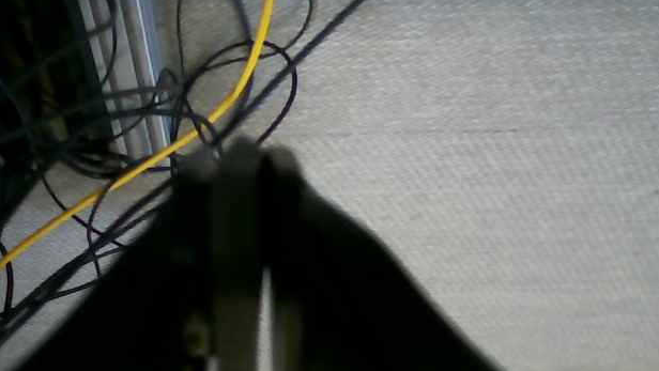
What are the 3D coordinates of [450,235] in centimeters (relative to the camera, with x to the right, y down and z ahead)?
(17.5, 7.6, 89.4)

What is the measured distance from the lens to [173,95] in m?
0.676

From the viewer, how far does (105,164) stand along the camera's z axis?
2.307 ft

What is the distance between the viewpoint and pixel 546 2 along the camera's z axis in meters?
0.678

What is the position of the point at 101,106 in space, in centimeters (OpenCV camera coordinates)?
(-26.4, -9.1, 65.4)

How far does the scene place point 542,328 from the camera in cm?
106.7

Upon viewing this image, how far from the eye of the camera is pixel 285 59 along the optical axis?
68.0cm

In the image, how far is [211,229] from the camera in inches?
3.72

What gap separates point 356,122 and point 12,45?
1.335 ft

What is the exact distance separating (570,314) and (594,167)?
32.5 cm

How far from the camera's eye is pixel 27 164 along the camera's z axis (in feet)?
2.127

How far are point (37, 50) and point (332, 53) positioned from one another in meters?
0.326

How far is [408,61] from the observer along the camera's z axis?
70.1 cm

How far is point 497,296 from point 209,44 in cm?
63.5

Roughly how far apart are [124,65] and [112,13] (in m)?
0.062

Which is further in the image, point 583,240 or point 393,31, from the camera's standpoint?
point 583,240

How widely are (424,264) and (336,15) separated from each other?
17.18 inches

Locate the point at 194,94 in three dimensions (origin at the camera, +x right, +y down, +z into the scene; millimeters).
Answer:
(-163, -108, 693)

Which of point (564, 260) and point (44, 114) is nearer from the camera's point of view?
point (44, 114)

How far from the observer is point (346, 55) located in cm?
68.6
